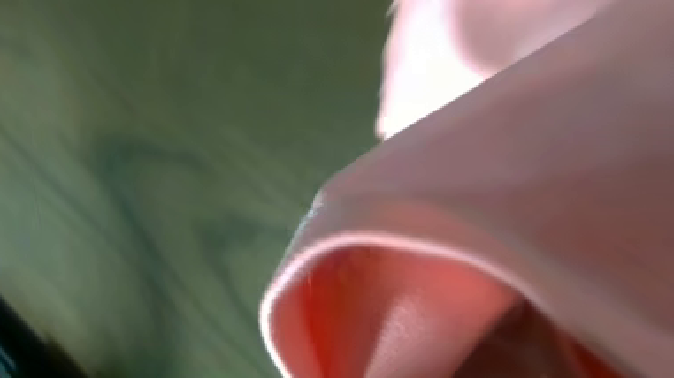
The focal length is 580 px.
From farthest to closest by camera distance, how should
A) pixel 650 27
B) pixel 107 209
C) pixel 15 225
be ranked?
pixel 15 225
pixel 107 209
pixel 650 27

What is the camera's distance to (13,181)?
0.380m

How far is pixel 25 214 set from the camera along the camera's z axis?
38.0 cm

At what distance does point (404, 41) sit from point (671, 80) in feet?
0.269

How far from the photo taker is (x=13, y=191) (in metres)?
0.383

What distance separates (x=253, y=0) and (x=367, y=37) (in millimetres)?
55

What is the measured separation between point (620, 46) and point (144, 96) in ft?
0.700

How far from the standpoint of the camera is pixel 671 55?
138 millimetres

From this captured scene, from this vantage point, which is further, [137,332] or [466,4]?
[137,332]

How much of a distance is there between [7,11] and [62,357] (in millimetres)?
220

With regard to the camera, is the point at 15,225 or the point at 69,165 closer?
the point at 69,165

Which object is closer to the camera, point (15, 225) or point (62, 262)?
point (62, 262)

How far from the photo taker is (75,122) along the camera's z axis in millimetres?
322

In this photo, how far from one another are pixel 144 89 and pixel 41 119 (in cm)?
10.3

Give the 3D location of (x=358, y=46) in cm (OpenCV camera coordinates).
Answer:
(0.8, -5.0, 20.2)

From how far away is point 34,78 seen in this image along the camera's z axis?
338 millimetres

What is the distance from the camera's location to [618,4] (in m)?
0.145

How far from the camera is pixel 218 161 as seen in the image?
25.7 cm

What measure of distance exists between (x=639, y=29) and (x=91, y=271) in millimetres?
311

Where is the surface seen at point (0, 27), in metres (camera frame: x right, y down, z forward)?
(-0.198, -0.096, 0.351)

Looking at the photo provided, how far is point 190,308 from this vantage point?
0.290 meters

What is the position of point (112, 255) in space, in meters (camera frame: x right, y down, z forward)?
(-0.125, 0.037, 0.325)

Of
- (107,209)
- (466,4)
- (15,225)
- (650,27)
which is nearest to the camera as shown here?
(650,27)
